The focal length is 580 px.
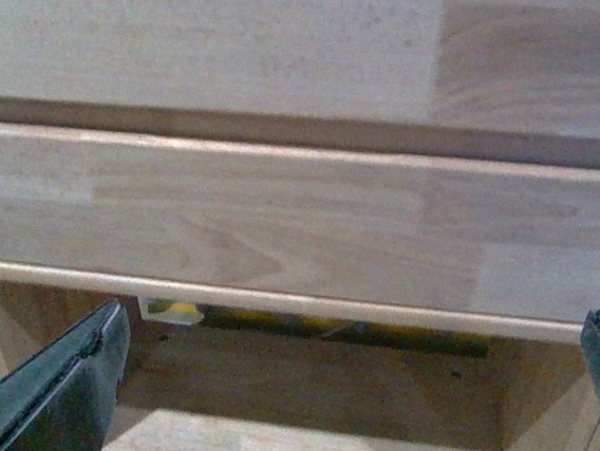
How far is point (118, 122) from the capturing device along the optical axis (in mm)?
428

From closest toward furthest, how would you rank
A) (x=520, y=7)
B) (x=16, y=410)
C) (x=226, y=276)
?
1. (x=16, y=410)
2. (x=520, y=7)
3. (x=226, y=276)

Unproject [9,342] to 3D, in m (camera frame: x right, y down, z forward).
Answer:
(-0.305, 0.123, 0.603)

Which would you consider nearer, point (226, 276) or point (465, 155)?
point (465, 155)

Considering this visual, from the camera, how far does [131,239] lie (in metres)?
0.478

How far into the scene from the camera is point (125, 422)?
2.534 feet

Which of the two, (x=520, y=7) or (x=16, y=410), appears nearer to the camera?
(x=16, y=410)

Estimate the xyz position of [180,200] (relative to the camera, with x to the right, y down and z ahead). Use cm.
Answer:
(-9.3, -2.0, 44.7)

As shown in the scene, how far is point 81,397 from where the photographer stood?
8.5 cm

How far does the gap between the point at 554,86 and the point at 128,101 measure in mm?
285

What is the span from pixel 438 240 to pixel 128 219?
0.247 meters

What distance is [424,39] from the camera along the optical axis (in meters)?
0.349

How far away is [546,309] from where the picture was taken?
449 mm

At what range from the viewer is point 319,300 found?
475 mm

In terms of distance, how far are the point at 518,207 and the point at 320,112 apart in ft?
0.506

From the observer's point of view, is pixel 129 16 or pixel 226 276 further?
pixel 226 276

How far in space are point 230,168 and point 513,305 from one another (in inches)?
9.59

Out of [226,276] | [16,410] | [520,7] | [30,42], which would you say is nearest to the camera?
[16,410]

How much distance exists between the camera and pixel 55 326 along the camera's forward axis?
0.669m

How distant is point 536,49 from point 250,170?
8.14 inches

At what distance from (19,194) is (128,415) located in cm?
41.9

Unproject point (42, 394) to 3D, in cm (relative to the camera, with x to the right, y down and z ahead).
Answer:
(-3.4, 2.2, 7.6)

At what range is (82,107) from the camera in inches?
16.81
